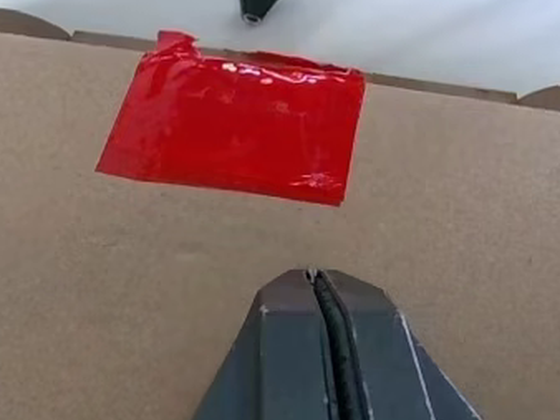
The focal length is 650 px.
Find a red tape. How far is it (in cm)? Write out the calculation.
Position in the image: (260, 124)
Edges: (124, 100), (354, 143)
Span in pixels = sqrt((354 - 124)^2 + (143 - 100)^2) = 234 px
Real span ≈ 4.7 cm
Depth = focal length * real span / span in pixels = 650 * 4.7 / 234 = 13.1 cm
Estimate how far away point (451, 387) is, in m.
0.068
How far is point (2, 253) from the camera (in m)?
0.109
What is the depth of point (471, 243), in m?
0.110
